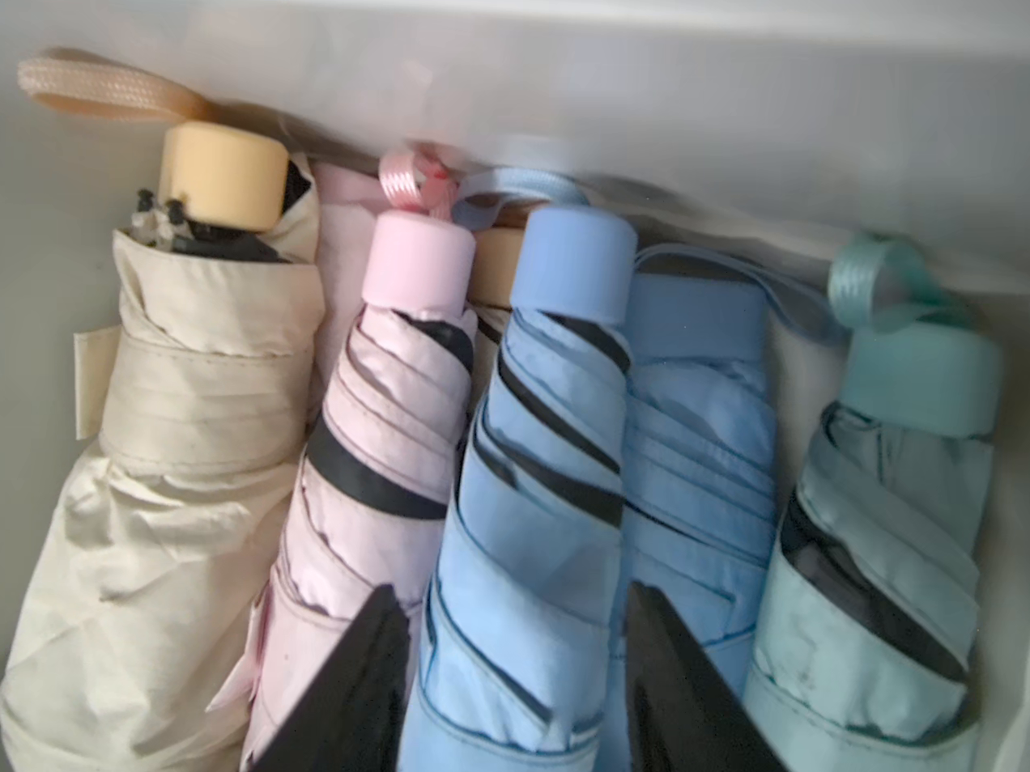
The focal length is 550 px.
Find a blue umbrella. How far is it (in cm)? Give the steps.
Position in the image: (504, 715)
Edges: (455, 496), (619, 525)
Size in pixels = √((619 - 455)² + (525 - 496)²) = 167 px
Actual size ≈ 3.7 cm
Depth = focal length × actual size / size in pixels = 550 × 3.7 / 167 = 12.2 cm
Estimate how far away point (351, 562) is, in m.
0.13
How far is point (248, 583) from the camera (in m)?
0.15
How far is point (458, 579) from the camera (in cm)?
12.1
